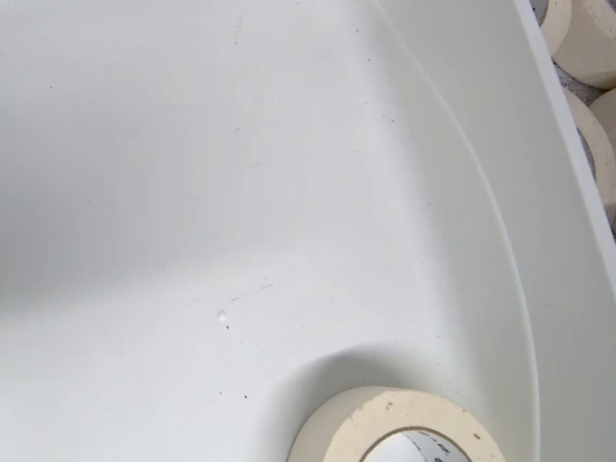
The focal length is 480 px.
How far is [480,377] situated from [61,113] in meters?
0.292

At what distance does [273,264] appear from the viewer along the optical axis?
295 mm

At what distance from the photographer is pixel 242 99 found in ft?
1.024

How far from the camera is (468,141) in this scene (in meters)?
0.325

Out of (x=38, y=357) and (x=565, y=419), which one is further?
(x=565, y=419)

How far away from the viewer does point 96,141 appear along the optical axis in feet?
0.868

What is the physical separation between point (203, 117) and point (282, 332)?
0.431 feet

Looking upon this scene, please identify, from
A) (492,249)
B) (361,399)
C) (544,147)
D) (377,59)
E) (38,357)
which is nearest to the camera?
(38,357)

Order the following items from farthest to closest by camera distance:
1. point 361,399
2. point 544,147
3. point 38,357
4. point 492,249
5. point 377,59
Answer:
1. point 377,59
2. point 492,249
3. point 544,147
4. point 361,399
5. point 38,357

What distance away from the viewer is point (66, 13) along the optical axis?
0.274m

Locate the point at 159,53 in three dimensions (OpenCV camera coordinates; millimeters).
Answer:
(-92, -104, 295)

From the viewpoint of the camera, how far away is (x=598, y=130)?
383 mm

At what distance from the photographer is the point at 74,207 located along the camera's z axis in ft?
0.821

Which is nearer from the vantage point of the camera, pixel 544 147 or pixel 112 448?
pixel 112 448

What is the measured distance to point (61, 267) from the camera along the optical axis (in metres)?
0.239

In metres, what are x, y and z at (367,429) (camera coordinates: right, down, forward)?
(0.028, 0.094, 0.256)

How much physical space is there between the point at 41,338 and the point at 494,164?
10.44 inches

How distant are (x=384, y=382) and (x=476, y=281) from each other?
7.8 centimetres

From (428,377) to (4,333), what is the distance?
25.1 centimetres

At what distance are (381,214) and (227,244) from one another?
4.14 inches

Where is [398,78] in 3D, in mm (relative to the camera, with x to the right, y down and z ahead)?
(52, -91, 354)

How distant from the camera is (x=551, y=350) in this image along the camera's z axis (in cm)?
29.8

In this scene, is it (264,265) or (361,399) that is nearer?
(361,399)
